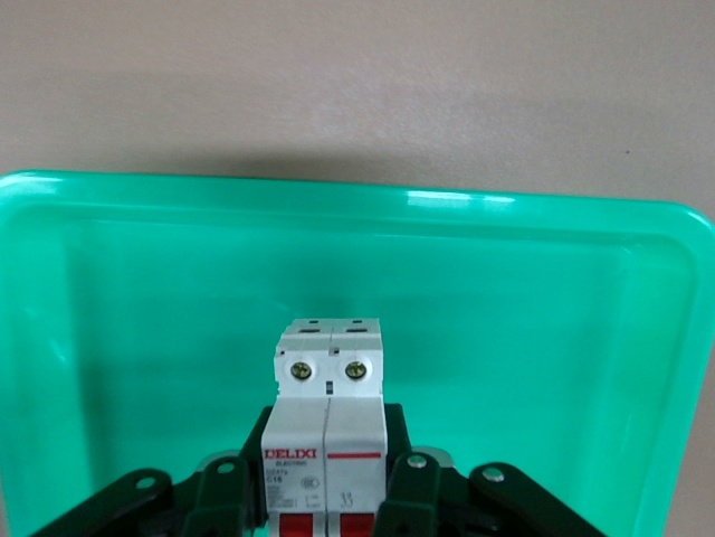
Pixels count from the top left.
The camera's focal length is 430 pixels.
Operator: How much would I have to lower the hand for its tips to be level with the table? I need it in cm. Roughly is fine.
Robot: 6 cm
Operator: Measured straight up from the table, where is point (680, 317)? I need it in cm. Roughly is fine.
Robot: 3 cm
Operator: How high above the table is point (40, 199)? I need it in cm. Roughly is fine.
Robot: 3 cm
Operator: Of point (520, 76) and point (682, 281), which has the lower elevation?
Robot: point (520, 76)
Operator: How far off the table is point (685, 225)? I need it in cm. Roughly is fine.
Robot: 3 cm
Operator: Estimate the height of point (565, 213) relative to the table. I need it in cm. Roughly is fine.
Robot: 3 cm
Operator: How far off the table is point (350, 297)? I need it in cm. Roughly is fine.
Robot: 0 cm
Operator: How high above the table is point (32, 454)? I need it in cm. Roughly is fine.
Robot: 2 cm
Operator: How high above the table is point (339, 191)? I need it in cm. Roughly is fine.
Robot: 3 cm
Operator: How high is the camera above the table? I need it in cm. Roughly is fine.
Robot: 21 cm
